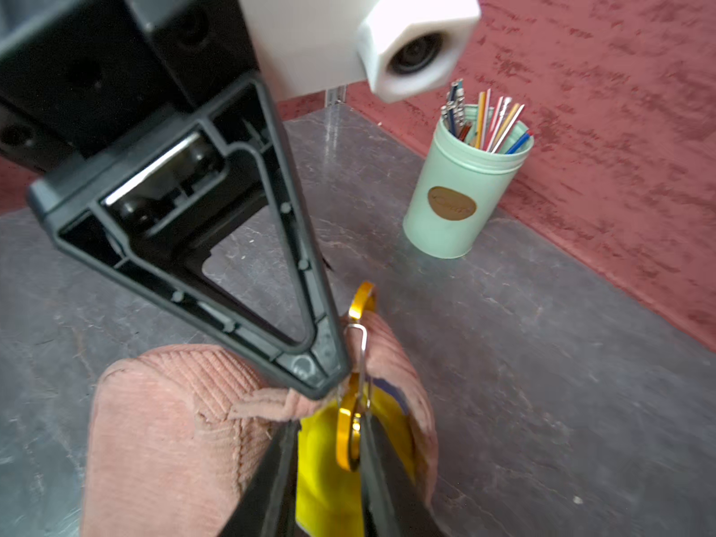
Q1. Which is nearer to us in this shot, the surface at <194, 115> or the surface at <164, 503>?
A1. surface at <194, 115>

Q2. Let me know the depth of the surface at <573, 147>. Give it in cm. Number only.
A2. 44.6

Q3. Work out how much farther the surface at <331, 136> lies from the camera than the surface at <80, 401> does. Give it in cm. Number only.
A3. 33.2

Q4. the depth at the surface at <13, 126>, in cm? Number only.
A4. 5.6

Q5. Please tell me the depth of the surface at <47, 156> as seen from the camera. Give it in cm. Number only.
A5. 6.4

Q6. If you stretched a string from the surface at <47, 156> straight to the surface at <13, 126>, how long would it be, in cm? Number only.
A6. 0.9

